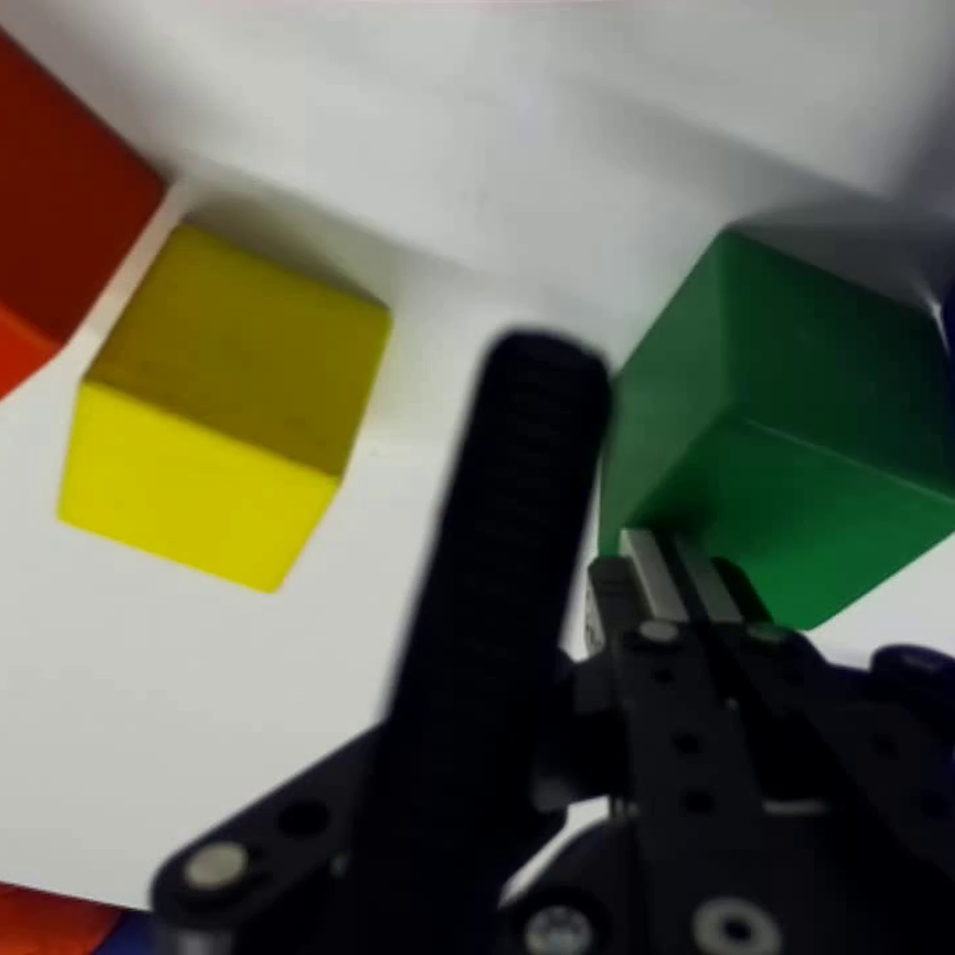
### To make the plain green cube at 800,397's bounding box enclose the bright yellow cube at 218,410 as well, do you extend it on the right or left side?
left

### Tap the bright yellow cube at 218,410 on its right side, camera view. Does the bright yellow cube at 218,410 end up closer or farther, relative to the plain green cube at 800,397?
farther

